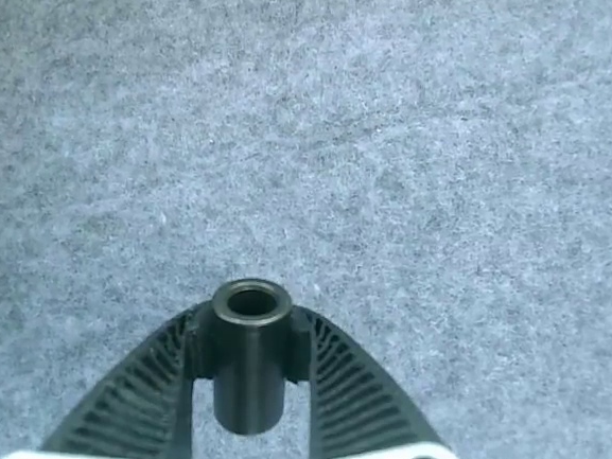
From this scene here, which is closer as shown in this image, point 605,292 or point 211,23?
point 605,292

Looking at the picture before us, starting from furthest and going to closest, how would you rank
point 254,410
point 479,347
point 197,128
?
point 197,128
point 479,347
point 254,410

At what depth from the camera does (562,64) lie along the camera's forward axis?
188 mm

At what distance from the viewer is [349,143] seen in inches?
7.29

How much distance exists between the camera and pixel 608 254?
0.169 m

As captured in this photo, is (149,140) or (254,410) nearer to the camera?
(254,410)

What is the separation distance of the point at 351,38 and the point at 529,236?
104 millimetres

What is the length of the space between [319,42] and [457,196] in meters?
0.084

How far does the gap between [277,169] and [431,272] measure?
0.069m

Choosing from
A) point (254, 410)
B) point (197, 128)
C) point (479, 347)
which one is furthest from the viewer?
point (197, 128)

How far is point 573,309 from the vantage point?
166mm

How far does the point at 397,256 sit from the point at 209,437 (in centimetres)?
9.1

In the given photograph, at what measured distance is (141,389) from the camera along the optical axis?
93mm

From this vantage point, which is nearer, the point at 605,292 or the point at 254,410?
the point at 254,410

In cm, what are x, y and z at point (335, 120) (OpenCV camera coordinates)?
(1.2, -4.3, 18.8)

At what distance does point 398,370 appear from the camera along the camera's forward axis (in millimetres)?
165

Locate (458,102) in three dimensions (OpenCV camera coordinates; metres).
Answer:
(0.059, -0.050, 0.186)

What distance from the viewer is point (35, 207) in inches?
7.39

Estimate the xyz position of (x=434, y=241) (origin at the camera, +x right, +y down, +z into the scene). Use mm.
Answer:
(47, 4, 174)

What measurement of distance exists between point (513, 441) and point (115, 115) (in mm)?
189

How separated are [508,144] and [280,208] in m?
0.089

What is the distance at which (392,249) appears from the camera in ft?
0.572

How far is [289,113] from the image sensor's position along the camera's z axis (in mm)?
189
